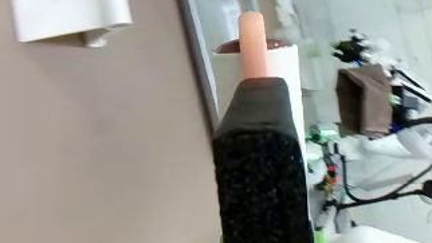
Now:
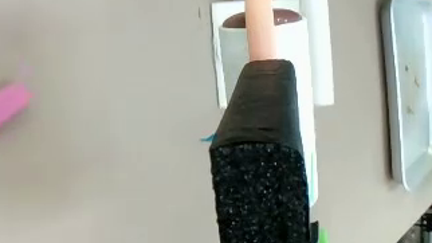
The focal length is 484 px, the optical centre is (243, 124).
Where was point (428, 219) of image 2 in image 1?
hidden
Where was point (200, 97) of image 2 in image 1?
out of view
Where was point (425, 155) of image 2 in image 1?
hidden
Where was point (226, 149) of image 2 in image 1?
on the gripper
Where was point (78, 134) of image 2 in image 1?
out of view
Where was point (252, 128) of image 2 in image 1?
on the gripper
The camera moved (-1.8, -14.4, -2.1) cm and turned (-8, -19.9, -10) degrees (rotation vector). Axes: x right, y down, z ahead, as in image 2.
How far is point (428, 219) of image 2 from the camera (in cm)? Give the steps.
In image 1: hidden, so can't triangulate
Estimated depth: about 214.8 cm
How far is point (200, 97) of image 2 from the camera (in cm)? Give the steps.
In image 1: out of view, so can't triangulate
Estimated depth: about 45.4 cm
